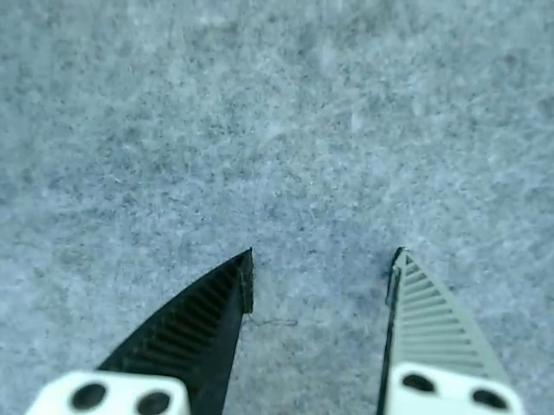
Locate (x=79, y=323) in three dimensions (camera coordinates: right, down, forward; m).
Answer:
(-0.069, 0.041, 0.137)

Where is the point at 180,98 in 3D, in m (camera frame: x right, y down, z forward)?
(-0.028, -0.032, 0.115)

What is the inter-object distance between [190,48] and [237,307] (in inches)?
2.93

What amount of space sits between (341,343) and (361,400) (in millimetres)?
24

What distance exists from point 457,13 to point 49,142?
0.403 feet

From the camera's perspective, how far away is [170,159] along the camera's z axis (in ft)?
0.39

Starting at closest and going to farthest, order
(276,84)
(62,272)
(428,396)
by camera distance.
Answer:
(428,396), (276,84), (62,272)

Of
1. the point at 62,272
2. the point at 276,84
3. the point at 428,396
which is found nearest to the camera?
the point at 428,396

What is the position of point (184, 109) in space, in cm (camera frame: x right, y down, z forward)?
(-2.7, -2.9, 11.5)

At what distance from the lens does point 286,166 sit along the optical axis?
0.12 m

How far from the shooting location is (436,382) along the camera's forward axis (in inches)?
2.89

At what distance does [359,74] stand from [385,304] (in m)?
0.07

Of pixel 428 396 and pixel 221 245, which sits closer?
pixel 428 396

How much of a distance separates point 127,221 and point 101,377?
60 millimetres

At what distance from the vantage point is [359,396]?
0.14 meters

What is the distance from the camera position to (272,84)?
11.1 cm

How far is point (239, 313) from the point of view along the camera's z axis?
11.3 centimetres

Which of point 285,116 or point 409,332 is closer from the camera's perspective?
point 409,332

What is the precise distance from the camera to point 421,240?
12.0 cm

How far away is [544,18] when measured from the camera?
10.2cm

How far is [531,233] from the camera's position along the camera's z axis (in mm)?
116

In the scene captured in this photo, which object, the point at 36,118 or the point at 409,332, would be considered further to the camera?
the point at 36,118

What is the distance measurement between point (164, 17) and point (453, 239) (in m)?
0.11
